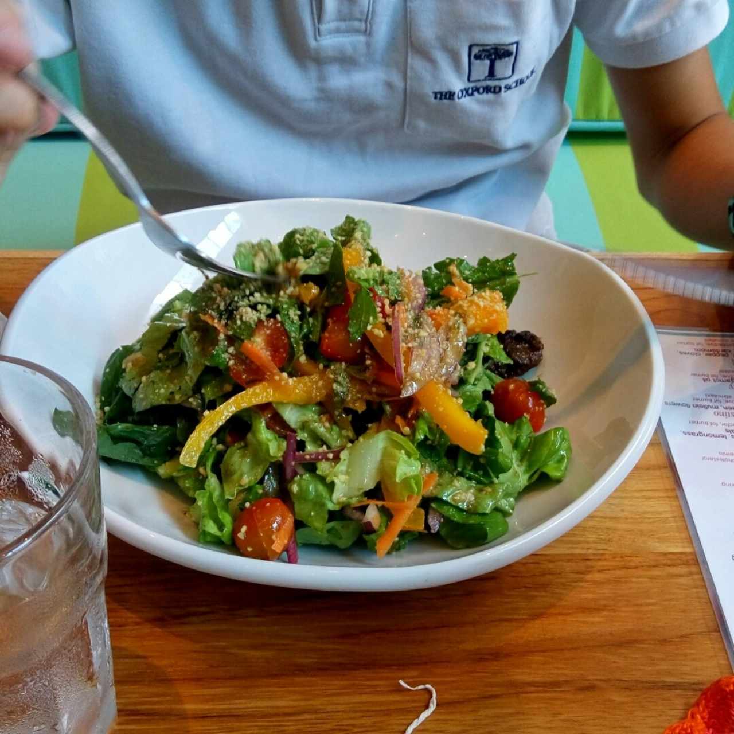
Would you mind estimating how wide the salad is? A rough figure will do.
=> 194 millimetres
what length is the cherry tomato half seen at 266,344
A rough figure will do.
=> 31 millimetres
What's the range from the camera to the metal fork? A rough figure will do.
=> 428 millimetres
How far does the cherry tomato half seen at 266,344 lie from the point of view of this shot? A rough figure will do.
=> 458 millimetres
